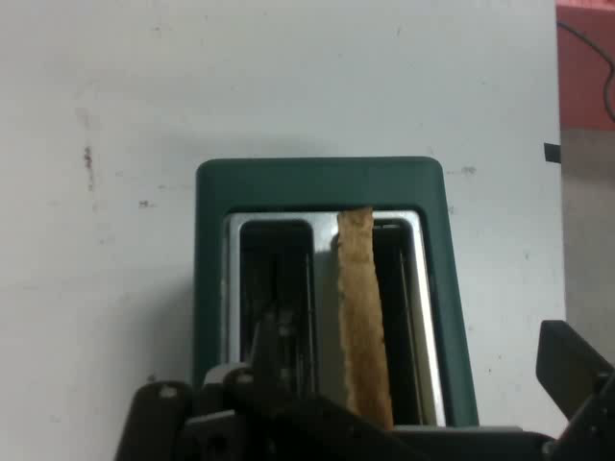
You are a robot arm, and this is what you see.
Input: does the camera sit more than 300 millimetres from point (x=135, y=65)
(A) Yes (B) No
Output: (A)
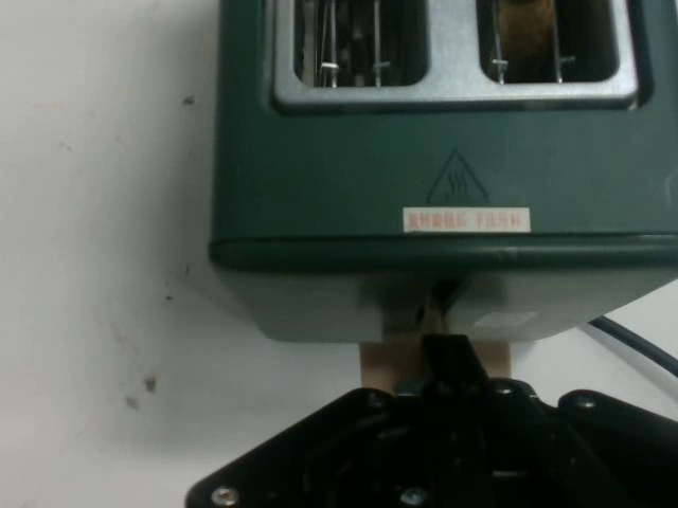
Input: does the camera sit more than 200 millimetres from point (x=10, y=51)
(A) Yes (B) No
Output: (A)
